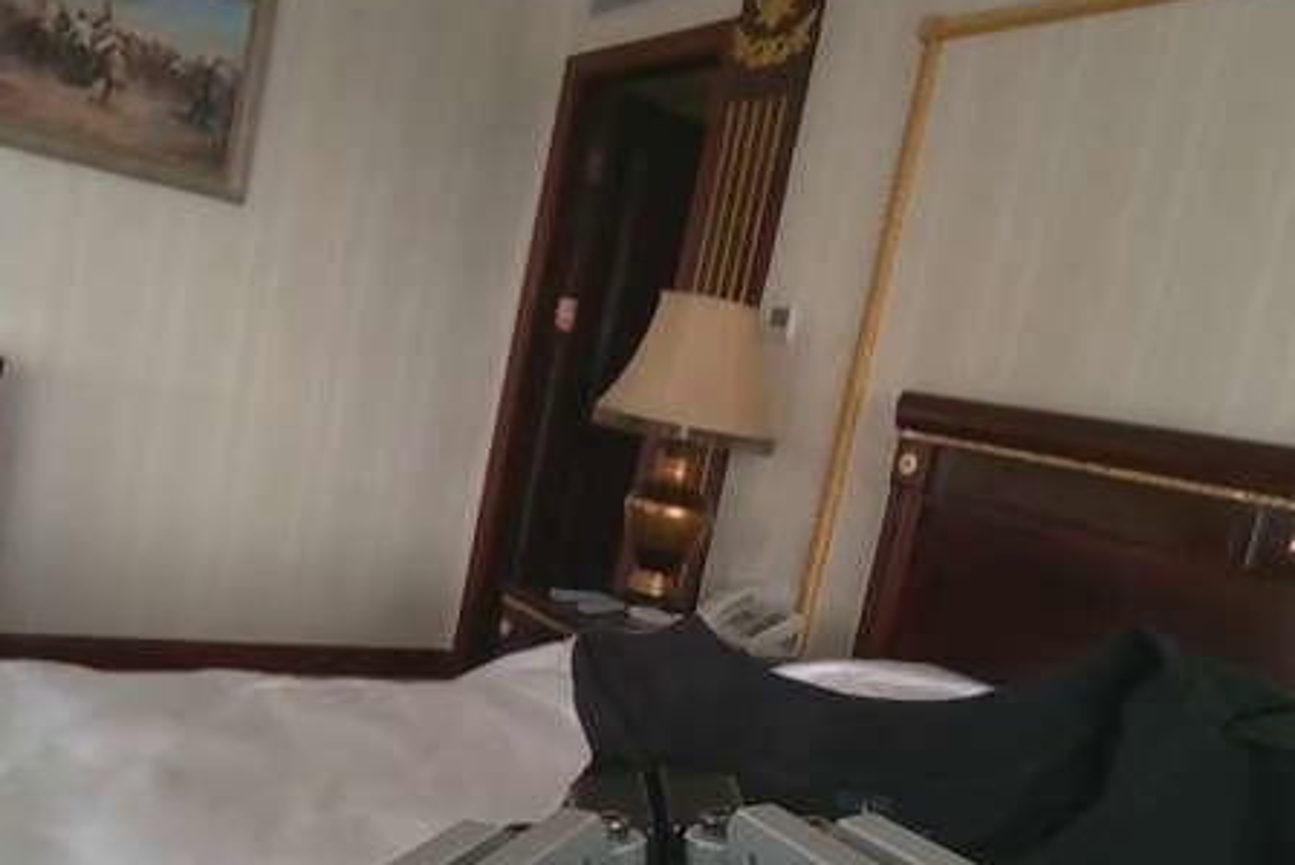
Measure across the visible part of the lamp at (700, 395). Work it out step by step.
True size ~ 56.4 cm
Edges: (626, 519), (753, 309)
Size in pixels = sqrt((753 - 626)**2 + (519 - 309)**2) = 245 px
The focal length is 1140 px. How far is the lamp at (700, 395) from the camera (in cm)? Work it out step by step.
Depth = focal length * true size / size in pixels = 1140 * 56.4 / 245 = 262.4 cm
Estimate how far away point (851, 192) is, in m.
2.616
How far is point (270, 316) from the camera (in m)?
3.387
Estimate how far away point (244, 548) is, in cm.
348.7
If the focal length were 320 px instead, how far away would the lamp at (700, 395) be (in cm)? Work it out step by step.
Depth = focal length * true size / size in pixels = 320 * 56.4 / 245 = 73.7 cm
